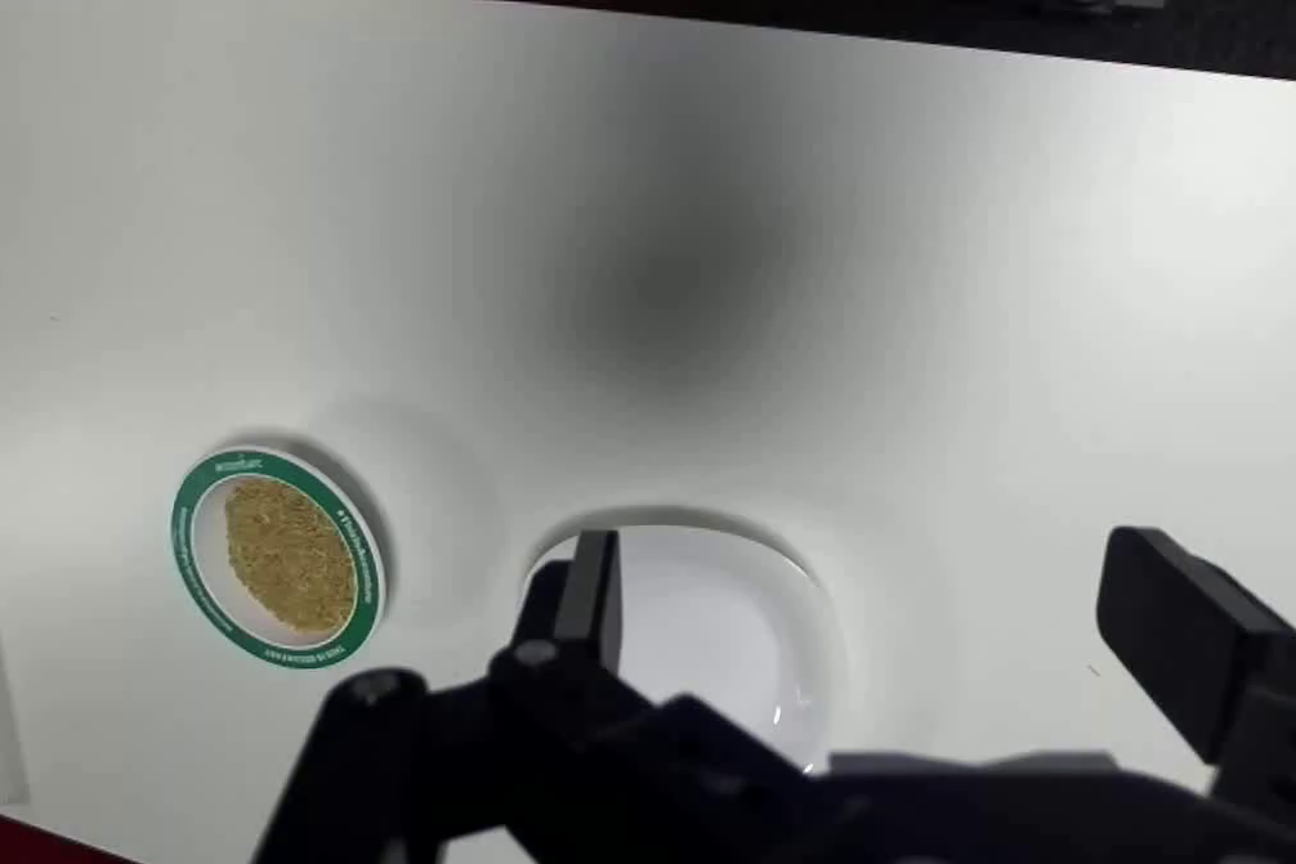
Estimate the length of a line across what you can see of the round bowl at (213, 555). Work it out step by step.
True size ≈ 16.1 cm
Edge pixels: (190, 470), (363, 643)
Apparent size = √((363 - 190)² + (643 - 470)²) = 245 px
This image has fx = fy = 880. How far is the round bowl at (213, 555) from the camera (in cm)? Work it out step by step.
Depth = focal length × true size / apparent size = 880 × 16.1 / 245 = 57.8 cm
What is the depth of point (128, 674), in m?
0.725
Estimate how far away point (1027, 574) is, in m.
0.510
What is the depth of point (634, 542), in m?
0.538
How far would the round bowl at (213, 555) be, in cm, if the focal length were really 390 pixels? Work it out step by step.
Depth = focal length × true size / apparent size = 390 × 16.1 / 245 = 25.6 cm
